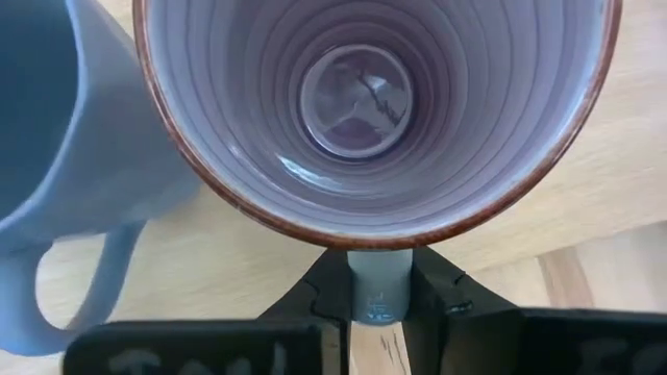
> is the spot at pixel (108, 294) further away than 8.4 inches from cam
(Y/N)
N
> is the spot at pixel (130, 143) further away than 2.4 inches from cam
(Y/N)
Y
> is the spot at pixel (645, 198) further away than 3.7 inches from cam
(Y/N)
Y
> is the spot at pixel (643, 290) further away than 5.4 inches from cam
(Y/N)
Y
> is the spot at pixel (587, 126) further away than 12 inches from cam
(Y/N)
N
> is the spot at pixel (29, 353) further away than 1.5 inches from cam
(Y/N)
Y
